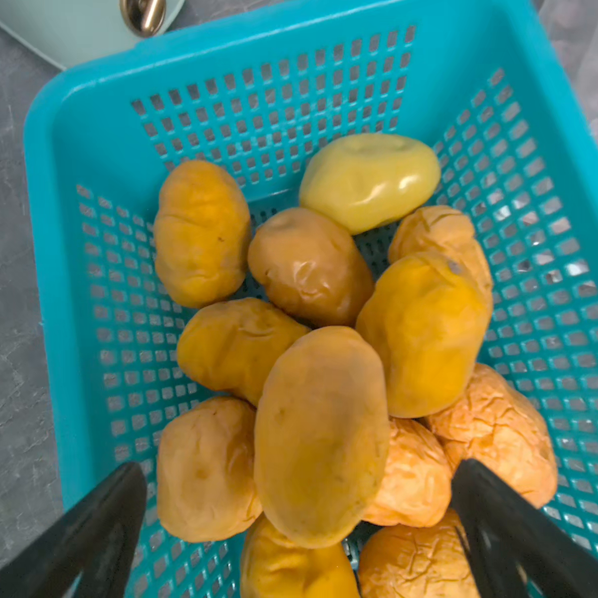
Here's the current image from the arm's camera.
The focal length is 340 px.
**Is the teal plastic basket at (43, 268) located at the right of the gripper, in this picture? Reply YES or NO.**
NO

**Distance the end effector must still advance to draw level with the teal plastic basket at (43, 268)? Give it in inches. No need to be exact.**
3in in the pointing direction.

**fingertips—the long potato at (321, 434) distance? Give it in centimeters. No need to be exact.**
About 4cm straight-line.

